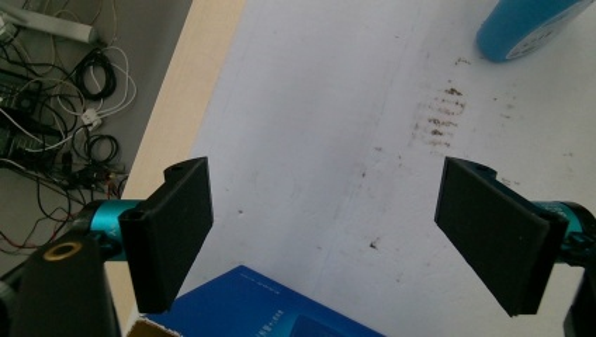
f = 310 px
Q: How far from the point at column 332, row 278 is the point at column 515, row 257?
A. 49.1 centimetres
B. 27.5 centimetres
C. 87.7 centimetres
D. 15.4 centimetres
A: B
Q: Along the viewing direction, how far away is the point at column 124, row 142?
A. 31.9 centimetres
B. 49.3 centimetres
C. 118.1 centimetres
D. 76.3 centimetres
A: C
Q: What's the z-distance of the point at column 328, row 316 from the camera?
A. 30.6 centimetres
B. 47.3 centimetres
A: A
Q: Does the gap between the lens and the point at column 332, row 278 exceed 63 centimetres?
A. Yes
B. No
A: B
